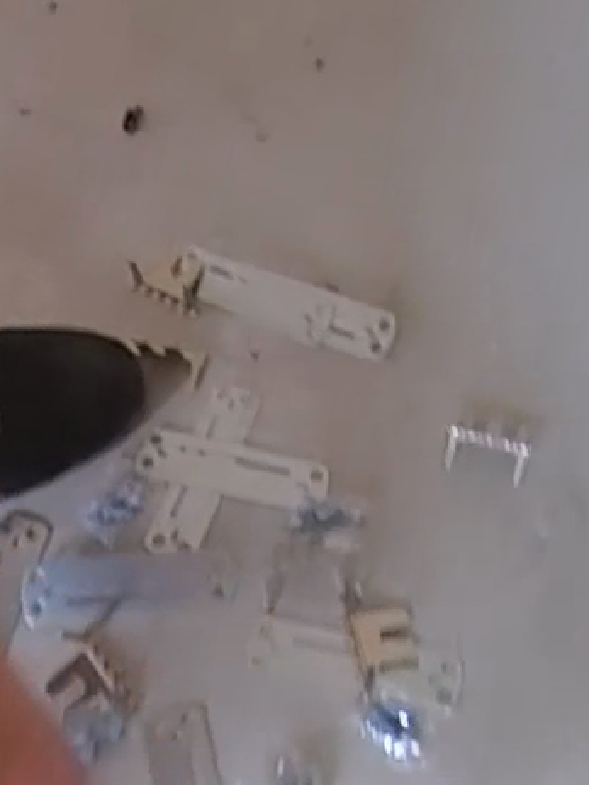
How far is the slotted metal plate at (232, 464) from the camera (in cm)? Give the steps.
Opposite edges: (138, 450), (327, 493)
True size ≈ 9.6 cm
Size in the image = √((327 − 138)² + (493 − 450)²) = 194 px
Focal length ≈ 1010 px
Depth = focal length × true size / size in the image = 1010 × 9.6 / 194 = 50.0 cm
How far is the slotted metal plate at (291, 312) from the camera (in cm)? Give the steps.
Opposite edges: (199, 278), (395, 342)
True size ≈ 11.3 cm
Size in the image = √((395 − 199)² + (342 − 278)²) = 206 px
Depth = focal length × true size / size in the image = 1010 × 11.3 / 206 = 55.4 cm
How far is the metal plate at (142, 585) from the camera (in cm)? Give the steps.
Opposite edges: (22, 595), (234, 582)
True size ≈ 9.9 cm
Size in the image = √((234 − 22)² + (595 − 582)²) = 212 px
Depth = focal length × true size / size in the image = 1010 × 9.9 / 212 = 47.2 cm
